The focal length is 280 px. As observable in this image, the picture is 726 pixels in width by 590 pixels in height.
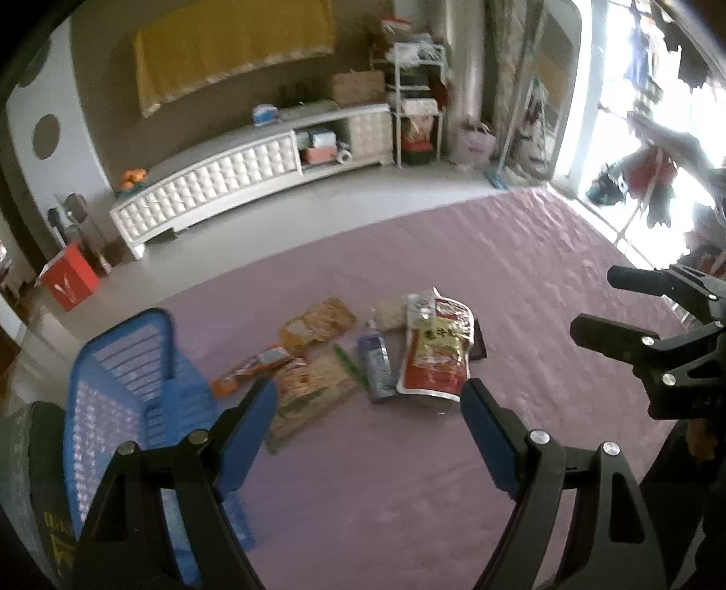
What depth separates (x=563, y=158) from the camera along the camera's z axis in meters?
1.302

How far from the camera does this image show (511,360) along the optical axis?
298 millimetres

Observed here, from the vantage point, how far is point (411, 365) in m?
0.270

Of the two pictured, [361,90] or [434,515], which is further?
[361,90]

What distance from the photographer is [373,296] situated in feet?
1.226

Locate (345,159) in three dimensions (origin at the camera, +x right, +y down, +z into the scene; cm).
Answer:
(-12.8, -84.9, 146.6)

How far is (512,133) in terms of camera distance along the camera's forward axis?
139.3 cm

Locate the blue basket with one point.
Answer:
(130, 386)

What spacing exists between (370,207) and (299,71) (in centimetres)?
100.9

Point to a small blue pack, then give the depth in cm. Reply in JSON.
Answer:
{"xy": [375, 363], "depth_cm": 29.3}

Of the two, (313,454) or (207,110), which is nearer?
(313,454)

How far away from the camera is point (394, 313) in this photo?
340 mm

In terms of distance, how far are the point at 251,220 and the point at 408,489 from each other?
4.677 feet

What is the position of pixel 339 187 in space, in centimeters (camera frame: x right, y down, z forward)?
(-15.8, -65.9, 145.9)

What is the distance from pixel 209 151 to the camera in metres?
1.100

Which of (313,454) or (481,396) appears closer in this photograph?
(481,396)

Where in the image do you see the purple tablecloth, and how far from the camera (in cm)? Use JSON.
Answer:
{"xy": [521, 281], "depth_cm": 37.5}

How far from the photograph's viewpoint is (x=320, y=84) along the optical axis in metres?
1.250

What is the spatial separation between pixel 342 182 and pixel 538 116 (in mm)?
1922

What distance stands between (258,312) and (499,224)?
1.445ft
